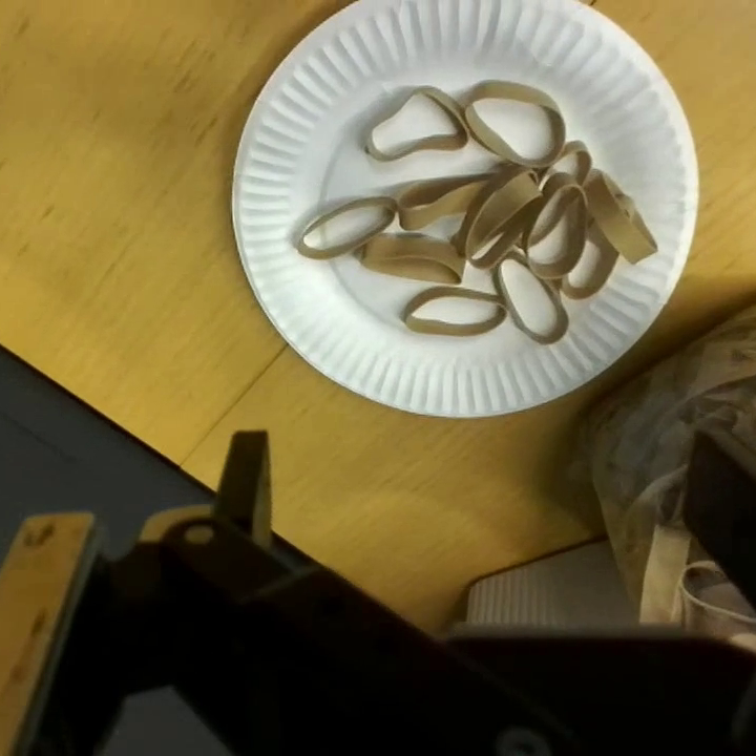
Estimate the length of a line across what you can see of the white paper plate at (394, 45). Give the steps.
Actual size ≈ 22.8 cm
Edge pixels: (233, 208), (696, 208)
Apparent size = 696 - 233 = 463 px
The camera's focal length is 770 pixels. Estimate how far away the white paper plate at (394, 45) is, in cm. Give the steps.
Distance = focal length * actual size / apparent size = 770 * 22.8 / 463 = 37.9 cm
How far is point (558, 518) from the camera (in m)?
0.49
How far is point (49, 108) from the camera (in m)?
0.41
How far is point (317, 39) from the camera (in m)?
0.35
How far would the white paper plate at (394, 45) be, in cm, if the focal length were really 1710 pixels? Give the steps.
Distance = focal length * actual size / apparent size = 1710 * 22.8 / 463 = 84.2 cm
